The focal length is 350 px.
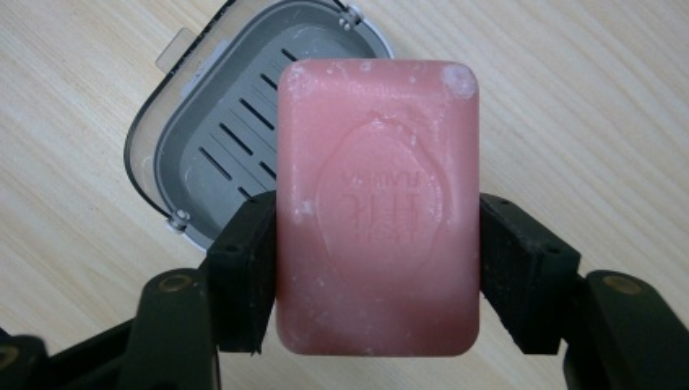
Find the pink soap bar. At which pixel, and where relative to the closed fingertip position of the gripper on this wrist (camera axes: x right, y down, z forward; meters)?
[377,220], offset (-0.001, 0.000, -0.027)

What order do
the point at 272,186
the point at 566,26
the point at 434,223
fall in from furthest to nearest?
the point at 566,26, the point at 272,186, the point at 434,223

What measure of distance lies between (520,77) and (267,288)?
19.3 cm

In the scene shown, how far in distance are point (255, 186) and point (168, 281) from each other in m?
0.109

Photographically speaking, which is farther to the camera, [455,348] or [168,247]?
[168,247]

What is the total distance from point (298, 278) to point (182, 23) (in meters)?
0.186

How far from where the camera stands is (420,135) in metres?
0.085

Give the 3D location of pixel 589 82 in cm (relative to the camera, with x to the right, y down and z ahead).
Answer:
(14.2, -6.5, 20.3)

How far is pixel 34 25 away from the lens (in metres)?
0.204

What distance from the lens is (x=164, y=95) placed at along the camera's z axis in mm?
167

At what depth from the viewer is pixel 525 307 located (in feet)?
0.236

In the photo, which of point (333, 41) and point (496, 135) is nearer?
point (333, 41)

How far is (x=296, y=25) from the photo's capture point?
177mm

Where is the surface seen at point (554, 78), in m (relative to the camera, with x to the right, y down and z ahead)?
(0.122, -0.067, 0.203)

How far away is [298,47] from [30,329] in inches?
9.34

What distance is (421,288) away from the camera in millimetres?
86

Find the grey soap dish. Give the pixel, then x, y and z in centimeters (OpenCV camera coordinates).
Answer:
(202,138), at (-7.4, -2.9, 18.3)

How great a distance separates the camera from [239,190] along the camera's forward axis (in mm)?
176

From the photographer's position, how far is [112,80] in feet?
0.674
